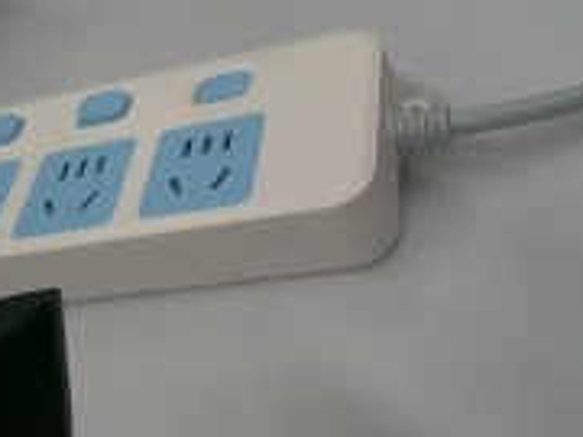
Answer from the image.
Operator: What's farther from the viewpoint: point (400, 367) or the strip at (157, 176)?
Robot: the strip at (157, 176)
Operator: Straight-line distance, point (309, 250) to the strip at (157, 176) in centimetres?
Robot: about 5.0 cm
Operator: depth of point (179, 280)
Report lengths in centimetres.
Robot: about 20.6 cm
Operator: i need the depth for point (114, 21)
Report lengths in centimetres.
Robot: about 33.0 cm
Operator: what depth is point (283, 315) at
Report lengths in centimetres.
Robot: about 19.5 cm
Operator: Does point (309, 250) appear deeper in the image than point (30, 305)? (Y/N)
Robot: Y
